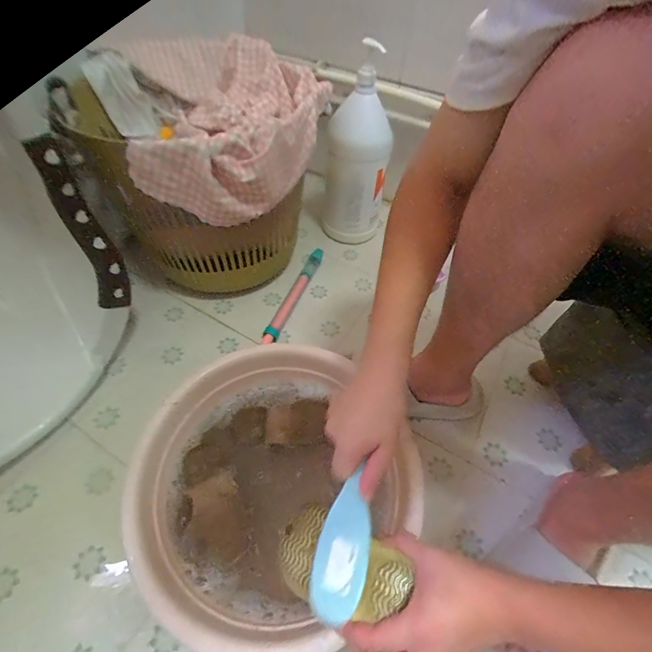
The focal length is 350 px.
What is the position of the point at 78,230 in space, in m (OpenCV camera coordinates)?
(-0.361, -0.139, 0.503)

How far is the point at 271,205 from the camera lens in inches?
22.26

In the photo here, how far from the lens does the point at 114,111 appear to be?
640 millimetres

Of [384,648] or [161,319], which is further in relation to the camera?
[161,319]

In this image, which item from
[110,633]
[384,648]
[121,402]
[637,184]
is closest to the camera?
[637,184]

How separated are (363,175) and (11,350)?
28.77 inches

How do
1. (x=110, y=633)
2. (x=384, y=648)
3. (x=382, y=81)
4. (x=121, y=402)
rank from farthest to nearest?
(x=382, y=81), (x=121, y=402), (x=110, y=633), (x=384, y=648)

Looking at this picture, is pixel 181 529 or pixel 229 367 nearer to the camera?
pixel 181 529

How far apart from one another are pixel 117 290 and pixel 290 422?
359 millimetres

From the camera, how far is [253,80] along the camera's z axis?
2.190 ft

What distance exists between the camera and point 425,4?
66.6 centimetres

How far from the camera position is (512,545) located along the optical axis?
46.7 cm

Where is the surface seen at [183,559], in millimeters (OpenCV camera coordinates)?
(-167, 273, 404)

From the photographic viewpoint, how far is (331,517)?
34.7 centimetres

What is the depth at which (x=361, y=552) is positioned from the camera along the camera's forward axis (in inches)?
12.87

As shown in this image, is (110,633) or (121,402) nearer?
(110,633)

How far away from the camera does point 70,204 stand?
48.1cm

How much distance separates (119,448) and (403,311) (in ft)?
1.692

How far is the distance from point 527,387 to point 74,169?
0.811 m

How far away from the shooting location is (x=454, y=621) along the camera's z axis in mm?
296

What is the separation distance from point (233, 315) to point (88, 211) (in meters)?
0.309

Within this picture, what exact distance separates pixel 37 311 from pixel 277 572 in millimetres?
584

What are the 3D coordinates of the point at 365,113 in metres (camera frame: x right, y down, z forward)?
(0.078, -0.417, 0.680)
